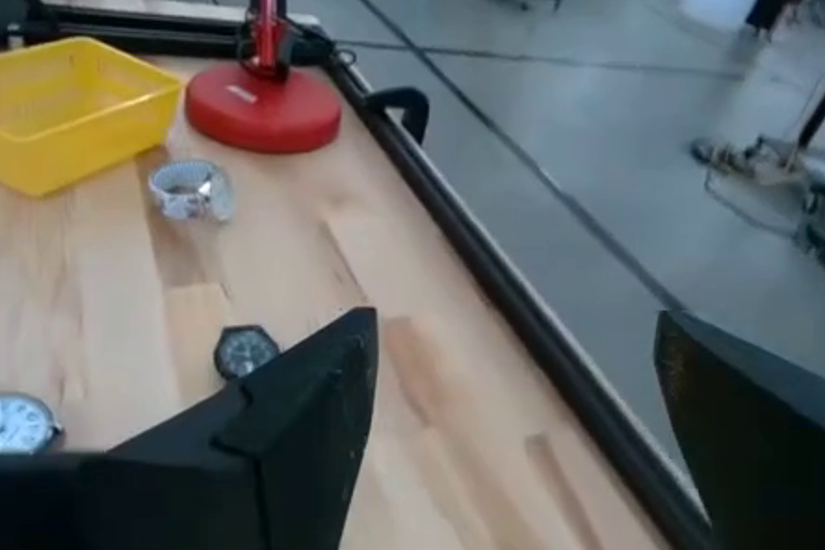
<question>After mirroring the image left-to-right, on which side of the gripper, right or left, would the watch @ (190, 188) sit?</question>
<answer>right</answer>
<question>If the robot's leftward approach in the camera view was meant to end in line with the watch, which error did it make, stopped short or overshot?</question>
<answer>stopped short</answer>
